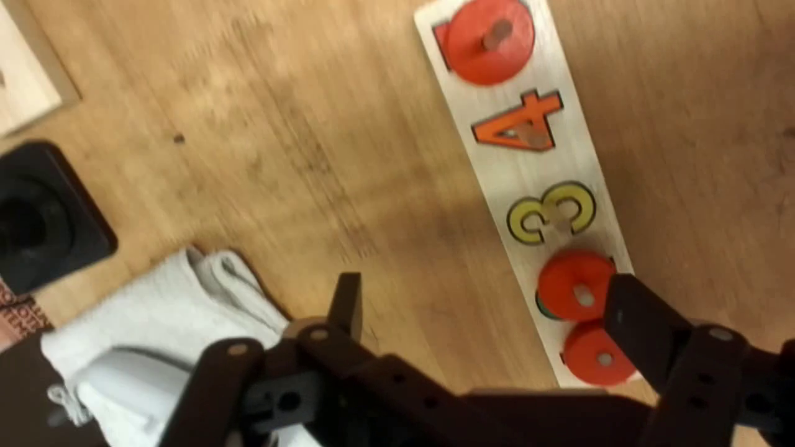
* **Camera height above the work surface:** 22.8 centimeters
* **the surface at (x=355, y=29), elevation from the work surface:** 0.0 centimeters
